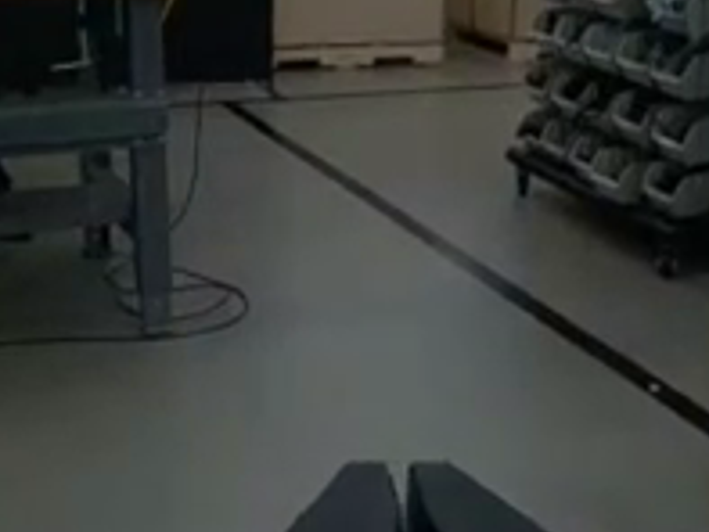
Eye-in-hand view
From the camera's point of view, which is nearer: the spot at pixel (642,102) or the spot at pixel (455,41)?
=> spot at pixel (642,102)
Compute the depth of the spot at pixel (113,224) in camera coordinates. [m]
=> 3.21
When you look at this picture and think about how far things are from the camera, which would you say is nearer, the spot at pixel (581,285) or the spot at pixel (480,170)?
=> spot at pixel (581,285)
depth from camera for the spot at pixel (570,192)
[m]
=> 3.49
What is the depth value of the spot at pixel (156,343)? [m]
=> 2.66
